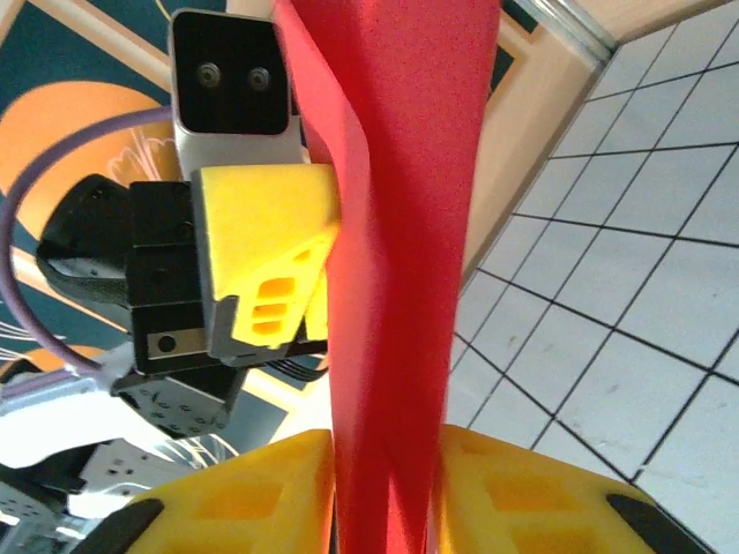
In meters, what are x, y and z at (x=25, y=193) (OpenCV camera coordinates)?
(-0.163, -0.042, 0.214)

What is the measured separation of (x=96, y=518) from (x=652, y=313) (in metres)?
0.524

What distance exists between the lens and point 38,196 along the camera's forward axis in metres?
0.636

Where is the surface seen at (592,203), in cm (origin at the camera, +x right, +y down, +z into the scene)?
(26.9, -9.4, 54.6)

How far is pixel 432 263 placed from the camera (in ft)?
0.208

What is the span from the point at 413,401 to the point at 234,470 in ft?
0.101

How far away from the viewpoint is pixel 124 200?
22.7 cm

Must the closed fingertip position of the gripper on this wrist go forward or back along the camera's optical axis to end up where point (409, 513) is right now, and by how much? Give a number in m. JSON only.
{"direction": "back", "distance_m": 0.018}

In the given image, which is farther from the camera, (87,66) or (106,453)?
(87,66)

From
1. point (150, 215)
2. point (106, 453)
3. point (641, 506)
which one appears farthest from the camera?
point (106, 453)

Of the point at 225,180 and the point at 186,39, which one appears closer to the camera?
the point at 225,180

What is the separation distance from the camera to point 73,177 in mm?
639

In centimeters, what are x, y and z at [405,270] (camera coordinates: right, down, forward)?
(0.5, -0.2, 6.6)

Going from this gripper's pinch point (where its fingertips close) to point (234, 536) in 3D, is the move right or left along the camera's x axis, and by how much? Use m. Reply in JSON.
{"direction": "left", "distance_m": 0.019}

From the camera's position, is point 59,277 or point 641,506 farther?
point 59,277

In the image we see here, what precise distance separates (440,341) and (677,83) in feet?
2.045

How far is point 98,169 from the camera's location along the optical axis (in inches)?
25.34

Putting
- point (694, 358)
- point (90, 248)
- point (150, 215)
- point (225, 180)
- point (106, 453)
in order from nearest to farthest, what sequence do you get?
point (225, 180) → point (150, 215) → point (90, 248) → point (694, 358) → point (106, 453)

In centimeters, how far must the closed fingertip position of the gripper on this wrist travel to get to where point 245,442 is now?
76.6

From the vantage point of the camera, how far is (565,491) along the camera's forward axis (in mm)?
65

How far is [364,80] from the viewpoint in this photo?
6.2 centimetres

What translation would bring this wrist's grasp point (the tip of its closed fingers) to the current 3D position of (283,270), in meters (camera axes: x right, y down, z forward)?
(-0.022, -0.037, 0.011)

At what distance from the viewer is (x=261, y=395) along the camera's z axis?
769 mm

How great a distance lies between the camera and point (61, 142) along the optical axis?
217 millimetres

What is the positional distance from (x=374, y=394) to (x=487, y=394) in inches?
19.38

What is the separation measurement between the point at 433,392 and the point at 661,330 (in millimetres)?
390

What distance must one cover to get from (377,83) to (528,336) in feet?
1.656
